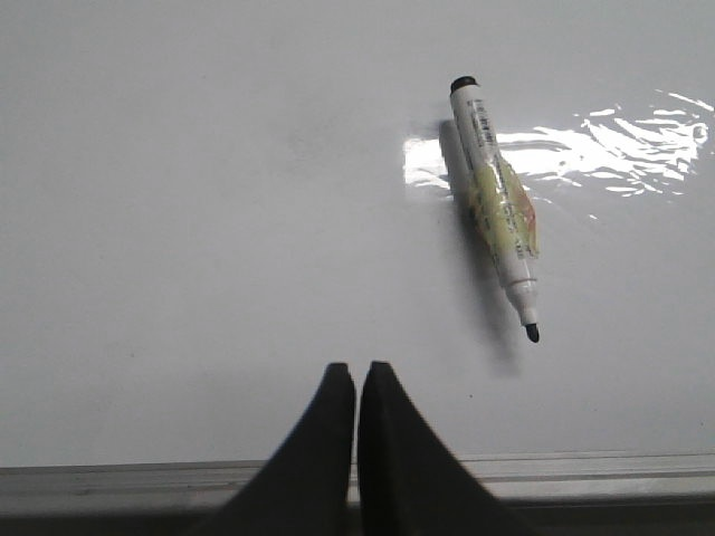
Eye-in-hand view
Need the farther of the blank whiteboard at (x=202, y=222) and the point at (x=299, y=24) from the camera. The point at (x=299, y=24)
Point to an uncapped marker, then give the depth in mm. (x=494, y=207), 244 millimetres
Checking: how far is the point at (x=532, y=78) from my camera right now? 295 millimetres
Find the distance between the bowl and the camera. No bowl in view, so I can't say.
